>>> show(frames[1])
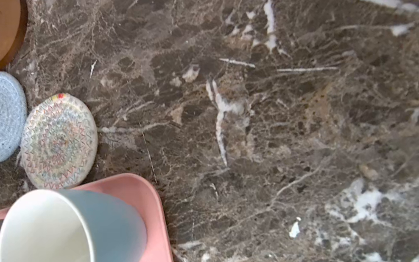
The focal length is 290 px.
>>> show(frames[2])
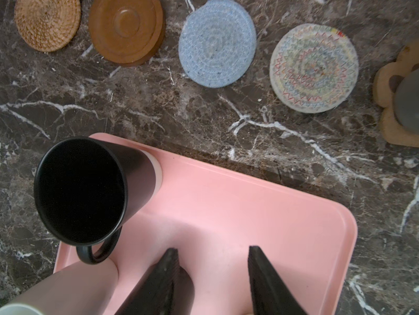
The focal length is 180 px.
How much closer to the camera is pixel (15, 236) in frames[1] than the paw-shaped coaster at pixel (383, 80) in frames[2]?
4.0 cm
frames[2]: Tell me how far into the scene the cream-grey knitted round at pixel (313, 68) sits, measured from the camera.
about 22.0 cm
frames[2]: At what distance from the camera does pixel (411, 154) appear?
about 21.3 cm
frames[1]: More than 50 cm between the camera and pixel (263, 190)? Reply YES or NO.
NO
